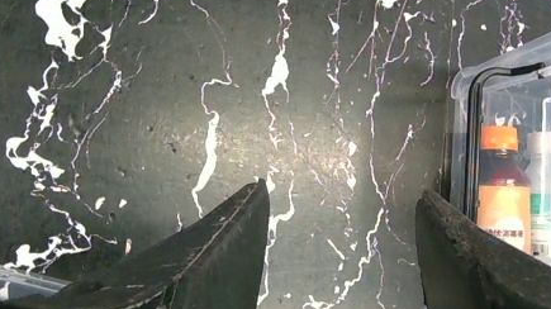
From the camera's point of view, which way should the gripper move to reach the brown bottle at pixel (504, 215), left or right?
1) left
2) right
2)
Coming at the brown bottle at pixel (504, 215) from the side nearest the gripper: is that from the right or left in the image?
1) right
2) left
2)
